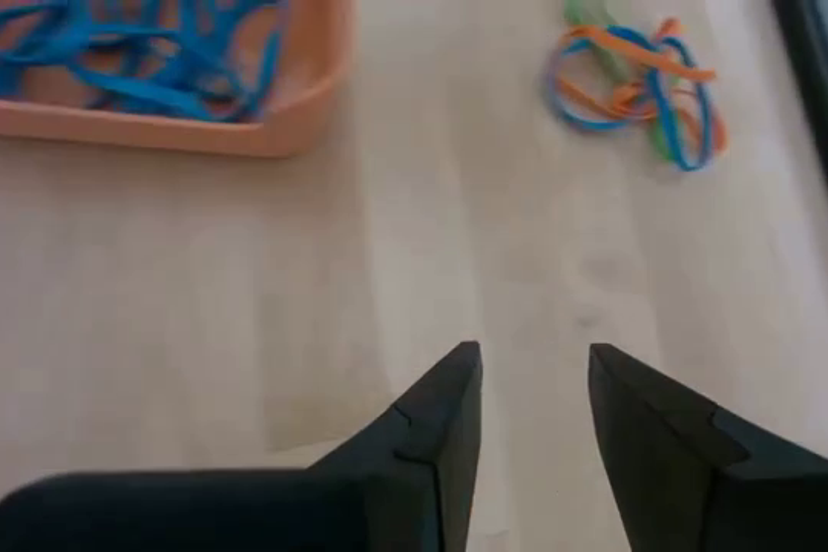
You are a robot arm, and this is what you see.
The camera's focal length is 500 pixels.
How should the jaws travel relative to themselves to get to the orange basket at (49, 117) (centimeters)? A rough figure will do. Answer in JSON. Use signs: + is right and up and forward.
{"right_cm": -15, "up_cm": 5, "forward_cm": 7}

